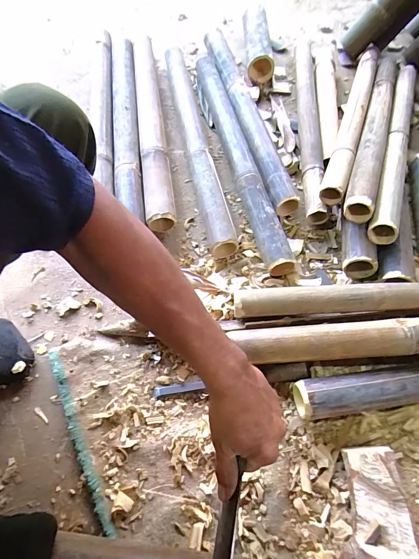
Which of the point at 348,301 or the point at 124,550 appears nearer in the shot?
the point at 124,550

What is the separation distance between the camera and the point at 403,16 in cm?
84.4

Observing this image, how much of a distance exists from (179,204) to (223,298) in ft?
0.81

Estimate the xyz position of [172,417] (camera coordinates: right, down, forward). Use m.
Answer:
(-0.058, 0.214, 0.492)

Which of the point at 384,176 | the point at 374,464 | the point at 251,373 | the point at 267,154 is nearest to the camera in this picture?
the point at 251,373

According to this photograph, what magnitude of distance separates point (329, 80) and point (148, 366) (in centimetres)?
80.5

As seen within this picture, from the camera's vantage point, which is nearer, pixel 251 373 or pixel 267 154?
pixel 251 373

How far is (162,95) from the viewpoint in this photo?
2.719 feet

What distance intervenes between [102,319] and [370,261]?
47.6cm

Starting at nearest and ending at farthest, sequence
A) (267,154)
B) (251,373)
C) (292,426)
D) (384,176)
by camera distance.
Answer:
(251,373), (292,426), (384,176), (267,154)

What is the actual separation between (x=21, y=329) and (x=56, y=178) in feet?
1.34

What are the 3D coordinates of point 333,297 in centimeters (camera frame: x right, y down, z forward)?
(19.9, 2.9, 50.9)

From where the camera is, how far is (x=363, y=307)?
510 millimetres

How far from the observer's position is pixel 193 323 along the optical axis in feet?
1.05

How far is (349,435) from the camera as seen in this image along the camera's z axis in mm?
485

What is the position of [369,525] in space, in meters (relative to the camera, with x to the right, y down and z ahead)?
(0.206, 0.317, 0.409)

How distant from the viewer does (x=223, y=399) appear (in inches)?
13.10

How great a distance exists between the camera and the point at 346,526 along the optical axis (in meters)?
0.43

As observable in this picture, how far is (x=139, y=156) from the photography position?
674 millimetres

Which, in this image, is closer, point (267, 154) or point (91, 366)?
point (91, 366)

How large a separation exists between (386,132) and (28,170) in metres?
0.70

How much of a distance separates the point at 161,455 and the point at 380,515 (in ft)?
0.98

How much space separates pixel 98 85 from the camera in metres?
0.77
